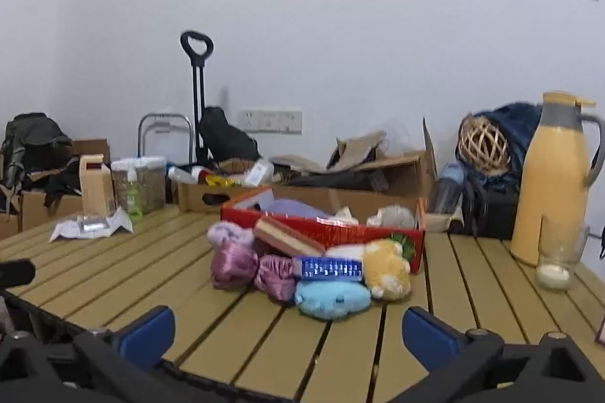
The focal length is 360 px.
How much jaw opening does the yellow-and-white plush toy require?
[a] 24.8 cm
[b] 9.4 cm
[c] 15.3 cm
[d] 5.8 cm
=> [d]
Pick the nearer of the yellow-and-white plush toy and the cardboard box at pixel (337, 232).
[a] the yellow-and-white plush toy
[b] the cardboard box
=> [a]
